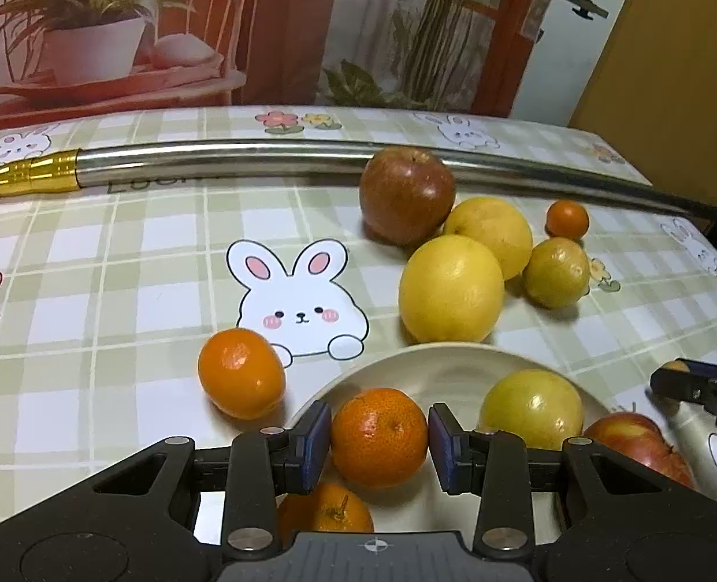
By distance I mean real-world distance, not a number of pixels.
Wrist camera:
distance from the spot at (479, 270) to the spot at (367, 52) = 52 centimeters
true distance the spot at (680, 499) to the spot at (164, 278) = 24 centimeters
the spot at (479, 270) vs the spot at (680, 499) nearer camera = The spot at (680, 499)
